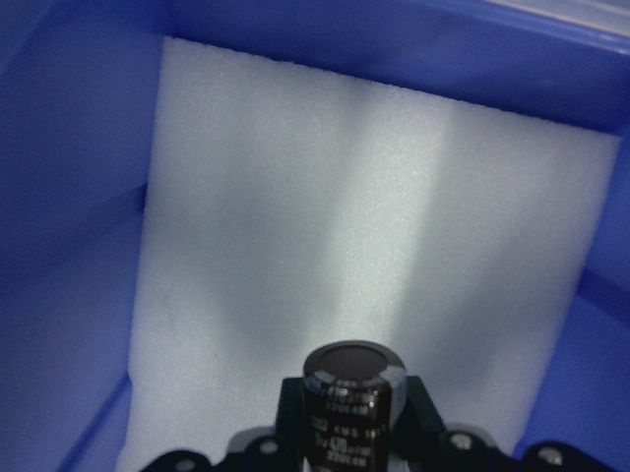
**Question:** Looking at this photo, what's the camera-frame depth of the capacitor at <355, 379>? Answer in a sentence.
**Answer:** The estimated depth of the capacitor at <355, 379> from the camera is 12.9 centimeters.

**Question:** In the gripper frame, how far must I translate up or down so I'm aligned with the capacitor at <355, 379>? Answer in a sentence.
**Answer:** The up/down offset of the capacitor at <355, 379> from the tool axis, in the gripper's own frame, is 2.1 centimeters up.

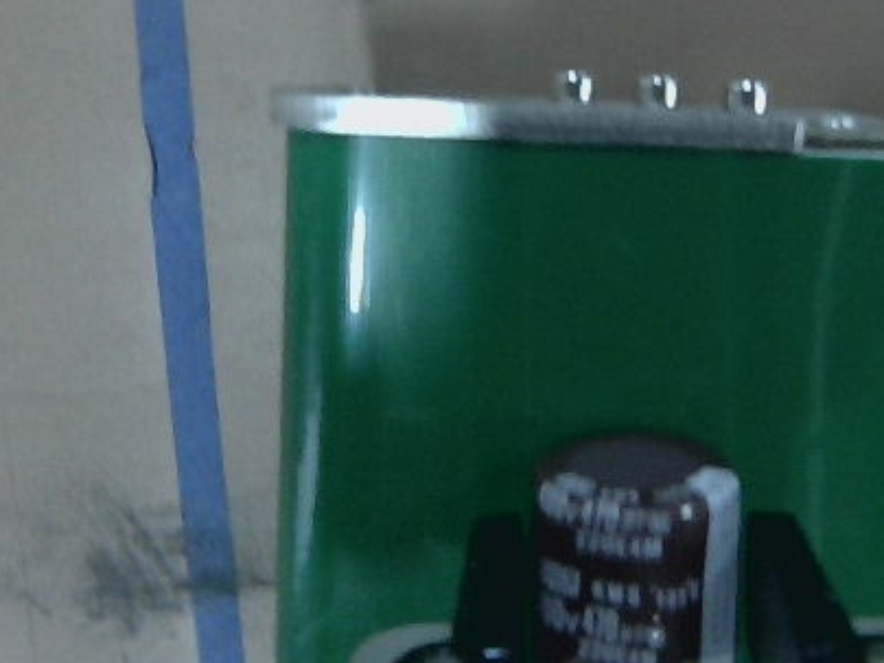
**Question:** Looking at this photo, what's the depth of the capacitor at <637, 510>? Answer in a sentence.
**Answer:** The estimated depth of the capacitor at <637, 510> from the camera is 13.3 centimeters.

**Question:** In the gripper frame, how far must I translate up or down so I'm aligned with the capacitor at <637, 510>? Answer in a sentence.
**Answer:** The up/down offset of the capacitor at <637, 510> from the tool axis, in the gripper's own frame, is 2.1 centimeters up.

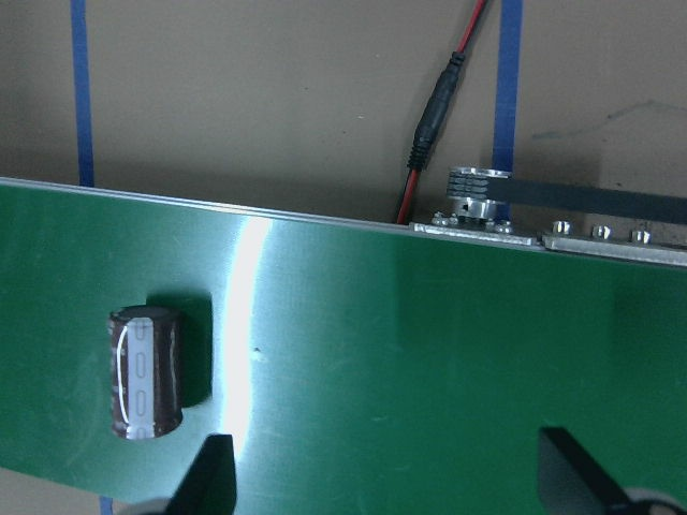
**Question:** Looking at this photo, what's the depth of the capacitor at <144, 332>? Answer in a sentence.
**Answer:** The estimated depth of the capacitor at <144, 332> from the camera is 21.1 centimeters.

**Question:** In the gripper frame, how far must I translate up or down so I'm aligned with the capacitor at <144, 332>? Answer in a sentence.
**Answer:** The up/down offset of the capacitor at <144, 332> from the tool axis, in the gripper's own frame, is 2.2 centimeters up.

